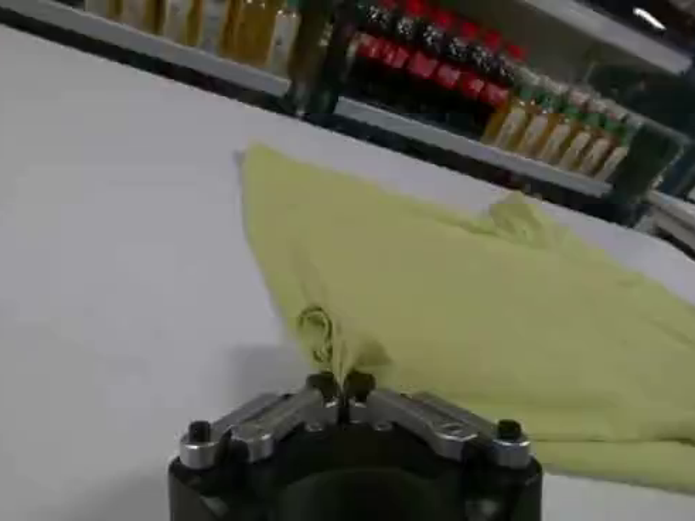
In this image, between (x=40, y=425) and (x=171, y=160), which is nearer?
(x=40, y=425)

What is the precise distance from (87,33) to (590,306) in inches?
38.14

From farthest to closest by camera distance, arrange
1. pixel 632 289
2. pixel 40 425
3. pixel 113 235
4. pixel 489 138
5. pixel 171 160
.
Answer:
1. pixel 489 138
2. pixel 632 289
3. pixel 171 160
4. pixel 113 235
5. pixel 40 425

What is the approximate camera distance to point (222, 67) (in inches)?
37.84

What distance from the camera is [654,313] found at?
0.48m

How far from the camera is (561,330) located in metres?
0.38

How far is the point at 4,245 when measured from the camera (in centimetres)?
21.4

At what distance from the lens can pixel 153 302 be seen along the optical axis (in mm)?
227

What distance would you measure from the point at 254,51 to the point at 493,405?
0.95 metres

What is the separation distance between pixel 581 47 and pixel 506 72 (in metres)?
0.56

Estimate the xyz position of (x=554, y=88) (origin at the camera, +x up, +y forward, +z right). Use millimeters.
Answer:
(436, 1229, 521)

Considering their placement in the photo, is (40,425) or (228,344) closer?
(40,425)

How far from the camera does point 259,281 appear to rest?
10.90 inches

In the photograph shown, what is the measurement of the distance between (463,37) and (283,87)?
0.44 metres

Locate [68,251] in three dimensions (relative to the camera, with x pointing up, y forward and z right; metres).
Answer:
(0.005, 0.230, -0.144)

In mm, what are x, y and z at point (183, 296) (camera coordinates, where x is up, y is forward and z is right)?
(-19, 238, -86)

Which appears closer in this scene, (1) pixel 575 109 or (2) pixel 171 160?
(2) pixel 171 160

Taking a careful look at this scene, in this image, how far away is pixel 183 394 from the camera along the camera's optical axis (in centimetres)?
19.0

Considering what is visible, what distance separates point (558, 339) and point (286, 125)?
0.36 meters

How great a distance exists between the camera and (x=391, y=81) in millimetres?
1120

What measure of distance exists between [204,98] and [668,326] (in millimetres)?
525

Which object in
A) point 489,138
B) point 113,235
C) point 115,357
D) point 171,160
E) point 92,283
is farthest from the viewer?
point 489,138

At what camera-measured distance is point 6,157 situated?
273 millimetres
